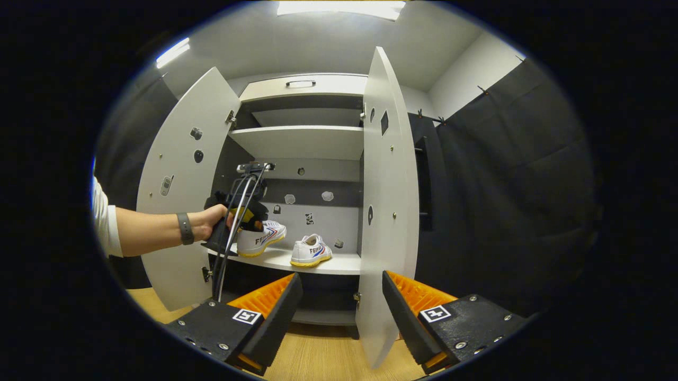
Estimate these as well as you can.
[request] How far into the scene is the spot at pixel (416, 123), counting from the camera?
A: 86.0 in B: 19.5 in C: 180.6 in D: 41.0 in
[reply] D
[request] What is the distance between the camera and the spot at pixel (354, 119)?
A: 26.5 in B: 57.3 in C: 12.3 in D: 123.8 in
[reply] A
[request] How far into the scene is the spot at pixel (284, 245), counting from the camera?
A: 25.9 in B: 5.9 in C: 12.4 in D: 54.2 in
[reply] A
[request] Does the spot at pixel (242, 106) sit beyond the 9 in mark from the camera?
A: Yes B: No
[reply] A
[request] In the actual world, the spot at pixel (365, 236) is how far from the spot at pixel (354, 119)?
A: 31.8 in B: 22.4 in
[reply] B
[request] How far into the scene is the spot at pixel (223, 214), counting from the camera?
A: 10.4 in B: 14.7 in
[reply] A
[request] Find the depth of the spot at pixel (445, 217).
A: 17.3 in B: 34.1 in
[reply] B
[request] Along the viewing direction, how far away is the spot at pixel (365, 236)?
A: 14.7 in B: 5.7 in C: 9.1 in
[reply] A
